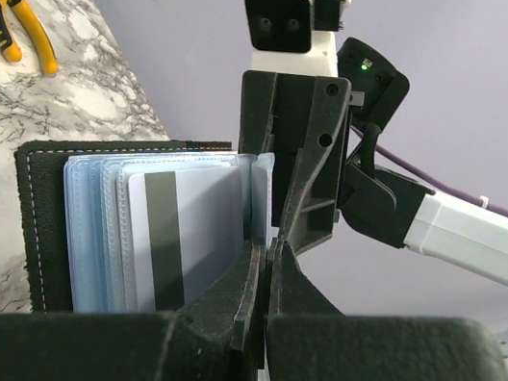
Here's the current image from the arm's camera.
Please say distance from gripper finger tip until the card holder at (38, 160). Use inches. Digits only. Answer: 3
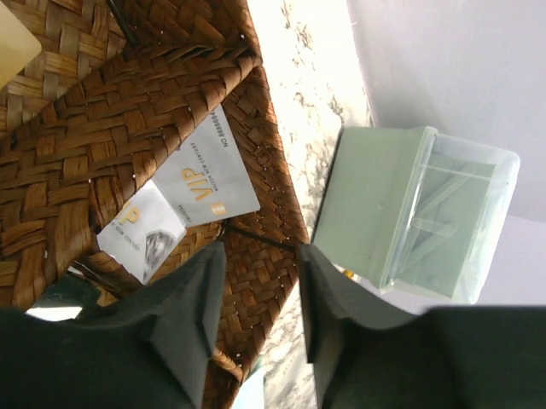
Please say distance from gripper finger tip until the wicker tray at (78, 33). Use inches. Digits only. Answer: 5
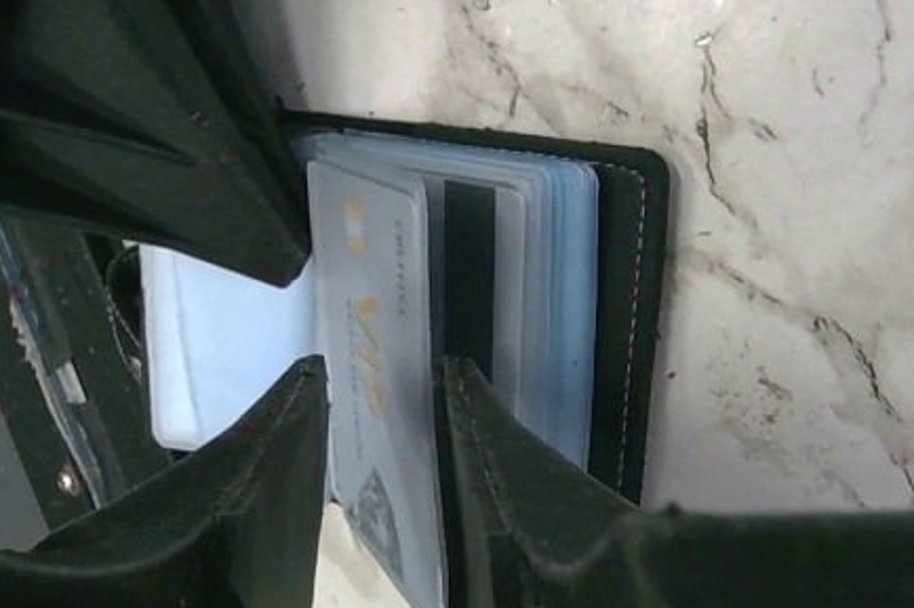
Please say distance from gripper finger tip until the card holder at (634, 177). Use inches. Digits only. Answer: 2
